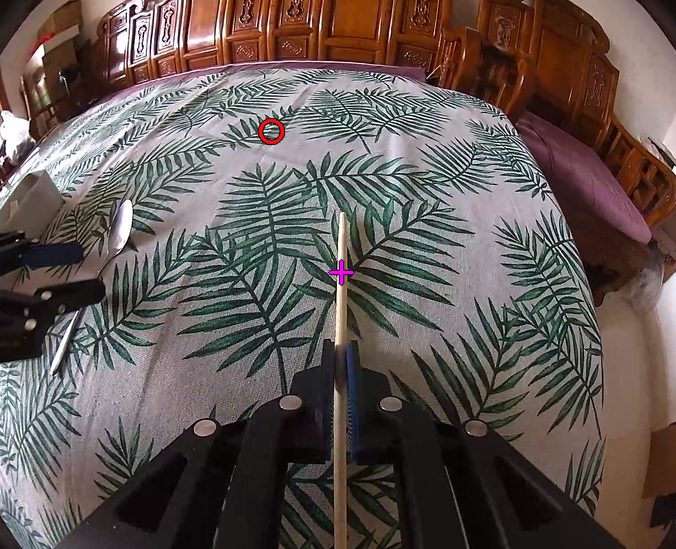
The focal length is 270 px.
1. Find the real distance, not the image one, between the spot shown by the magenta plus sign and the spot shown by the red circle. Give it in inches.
About 7.3 inches, straight-line.
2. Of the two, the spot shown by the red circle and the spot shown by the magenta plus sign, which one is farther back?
Probably the spot shown by the red circle.
